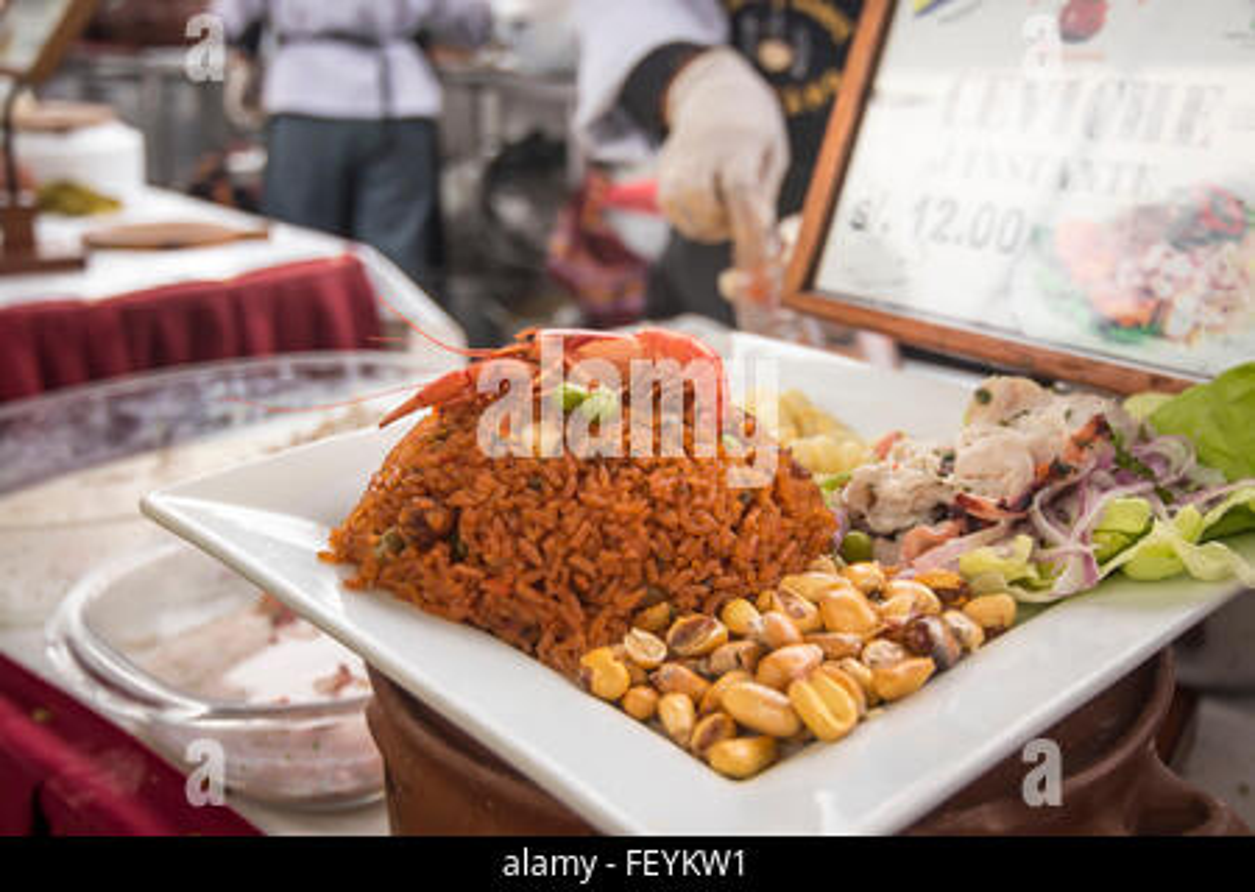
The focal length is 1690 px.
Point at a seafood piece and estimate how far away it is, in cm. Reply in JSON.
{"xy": [570, 355], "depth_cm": 40.0}
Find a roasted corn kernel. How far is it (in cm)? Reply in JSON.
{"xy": [759, 709], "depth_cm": 33.6}
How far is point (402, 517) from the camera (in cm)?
37.8
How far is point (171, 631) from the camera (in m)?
0.481
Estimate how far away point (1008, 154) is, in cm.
48.9
